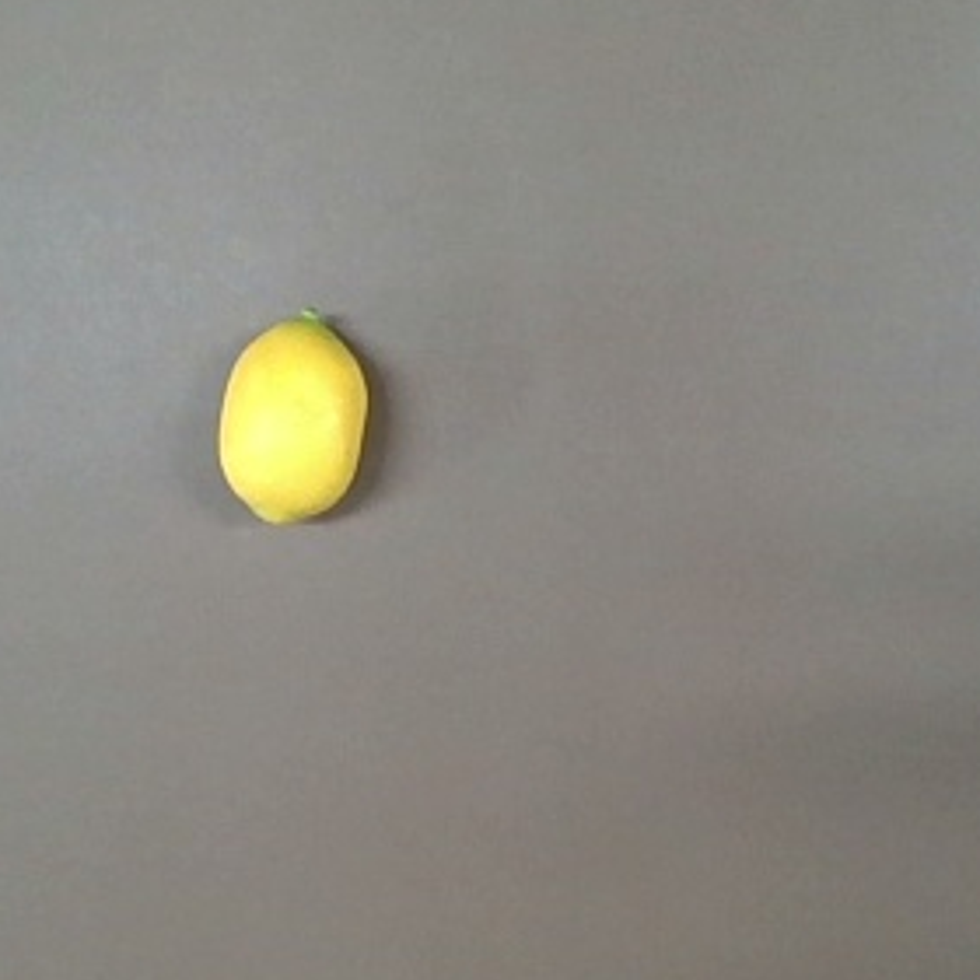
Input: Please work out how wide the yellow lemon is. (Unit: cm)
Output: 5.8
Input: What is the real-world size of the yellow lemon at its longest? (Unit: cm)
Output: 9.1
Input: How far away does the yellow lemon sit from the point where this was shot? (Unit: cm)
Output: 57.2
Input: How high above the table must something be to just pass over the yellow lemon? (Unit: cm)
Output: 5.5
